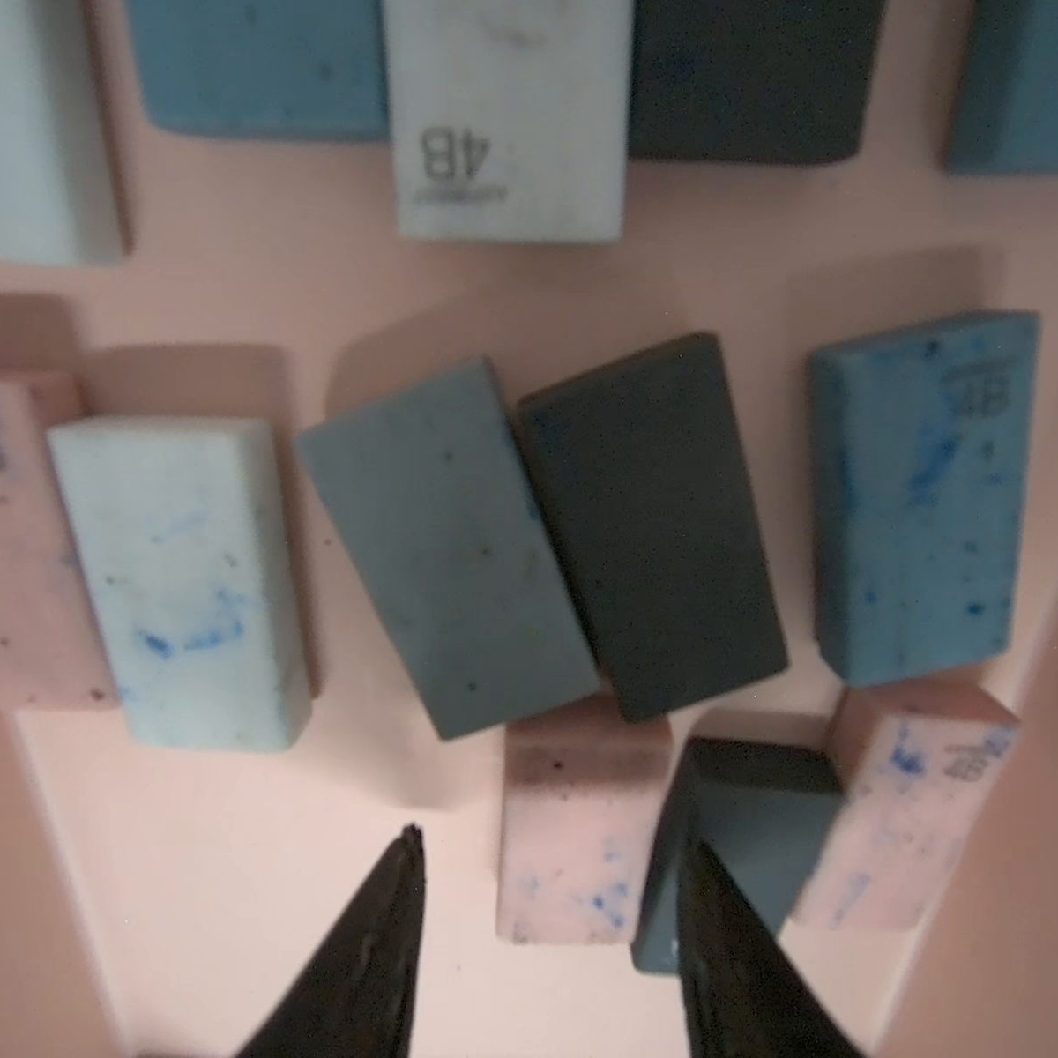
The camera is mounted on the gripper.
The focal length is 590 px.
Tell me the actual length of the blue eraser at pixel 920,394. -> approx. 0.046 m
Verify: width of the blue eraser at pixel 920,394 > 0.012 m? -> yes
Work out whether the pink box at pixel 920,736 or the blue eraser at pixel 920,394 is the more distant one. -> the pink box
